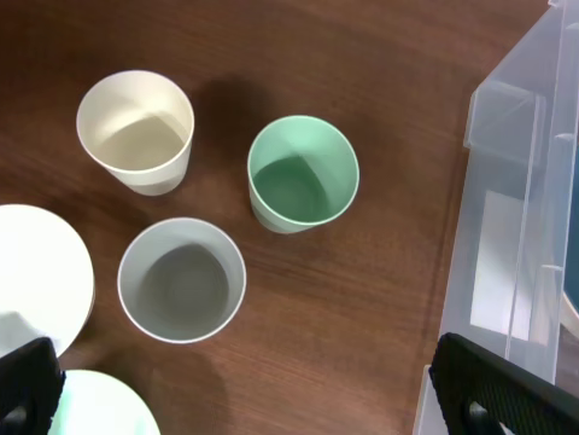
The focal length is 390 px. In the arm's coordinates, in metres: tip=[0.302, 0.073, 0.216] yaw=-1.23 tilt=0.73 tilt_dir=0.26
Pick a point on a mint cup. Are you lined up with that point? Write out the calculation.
Mint cup: pixel (302, 161)
Where the gripper would land if lowered vertically: (228, 337)
Error right in the picture ≈ 0.058 m
Error up in the picture ≈ 0.142 m
Picture right, in the arm's axes = (cos(yaw), sin(yaw)) = (cos(-1.23), sin(-1.23)) = (0.334, -0.942)
Picture up, in the arm's axes = (-sin(yaw), cos(yaw)) = (0.942, 0.334)
Move = error right × picture right + error up × picture up = 0.058 × (0.334, -0.942) + 0.142 × (0.942, 0.334) = (0.153, -0.007) m
New position = tip + move = (0.302, 0.073) + (0.153, -0.007) = (0.455, 0.066) m
Distance to move = √(0.153² + (-0.007)²) = 0.153 m
Lined up (within 0.02 m)? 0.153 ≥ 0.02, so no
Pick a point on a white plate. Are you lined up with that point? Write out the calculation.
White plate: pixel (4, 277)
Where the gripper would land if lowered vertically: (228, 337)
Error right in the picture ≈ -0.179 m
Error up in the picture ≈ 0.045 m
Picture right, in the arm's axes = (cos(yaw), sin(yaw)) = (cos(-1.23), sin(-1.23)) = (0.334, -0.942)
Picture up, in the arm's axes = (-sin(yaw), cos(yaw)) = (0.942, 0.334)
Move = error right × picture right + error up × picture up = -0.179 × (0.334, -0.942) + 0.045 × (0.942, 0.334) = (-0.017, 0.184) m
New position = tip + move = (0.302, 0.073) + (-0.017, 0.184) = (0.285, 0.257) m
Distance to move = √((-0.017)² + 0.184²) = 0.185 m
Lined up (within 0.02 m)? 0.185 ≥ 0.02, so no
